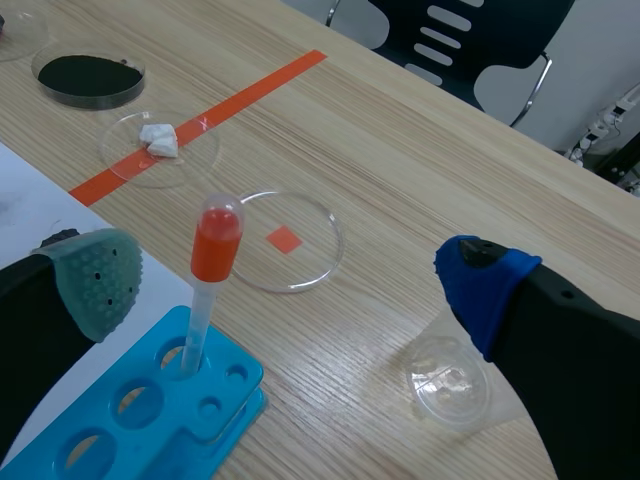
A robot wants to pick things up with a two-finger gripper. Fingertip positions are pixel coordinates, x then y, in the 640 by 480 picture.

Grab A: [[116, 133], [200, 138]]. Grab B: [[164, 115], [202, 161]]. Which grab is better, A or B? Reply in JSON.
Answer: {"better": "A", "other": "slips"}

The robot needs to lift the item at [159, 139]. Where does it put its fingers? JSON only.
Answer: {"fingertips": [[109, 143], [204, 138]]}

